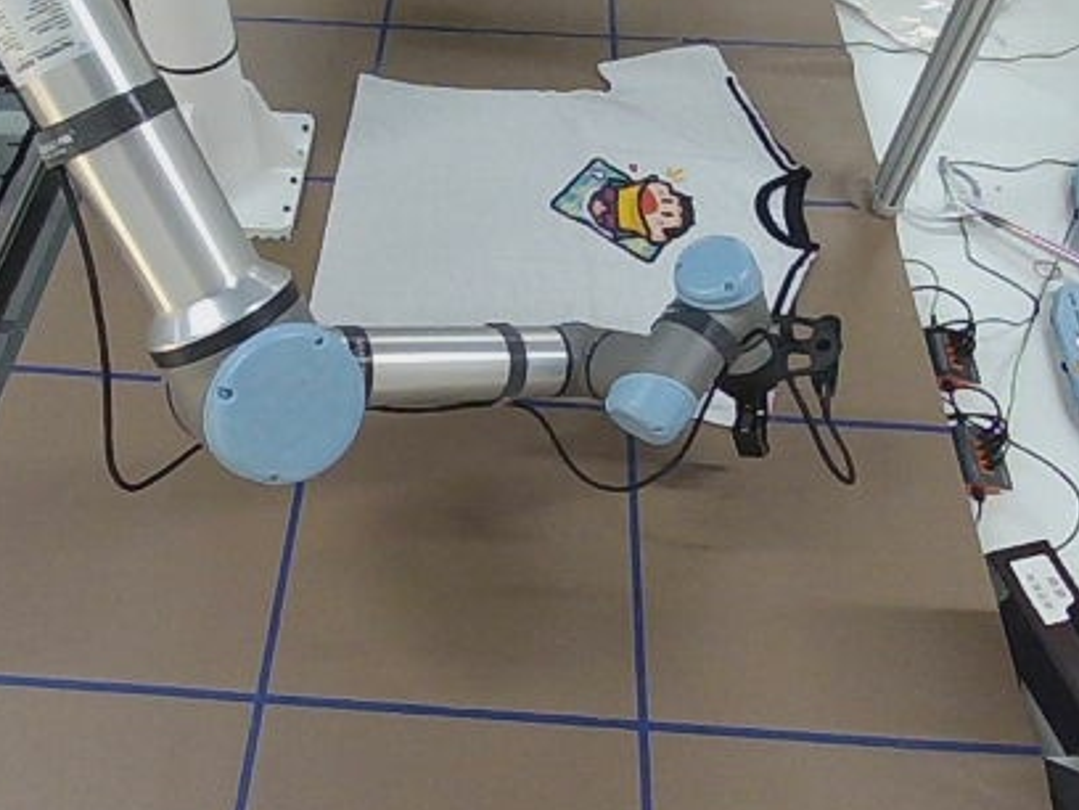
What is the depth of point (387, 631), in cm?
106.5
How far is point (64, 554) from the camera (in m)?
1.118
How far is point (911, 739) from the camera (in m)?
1.000
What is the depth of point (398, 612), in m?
1.078
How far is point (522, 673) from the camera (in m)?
1.037
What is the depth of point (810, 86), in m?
1.628
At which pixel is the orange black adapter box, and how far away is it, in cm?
(950, 348), 138.4 cm
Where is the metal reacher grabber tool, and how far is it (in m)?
(961, 191), 1.621 m
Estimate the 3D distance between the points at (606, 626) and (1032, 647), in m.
0.485
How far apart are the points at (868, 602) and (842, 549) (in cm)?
6.7
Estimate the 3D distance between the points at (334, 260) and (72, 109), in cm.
77.9
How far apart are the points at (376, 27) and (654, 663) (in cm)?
121.4
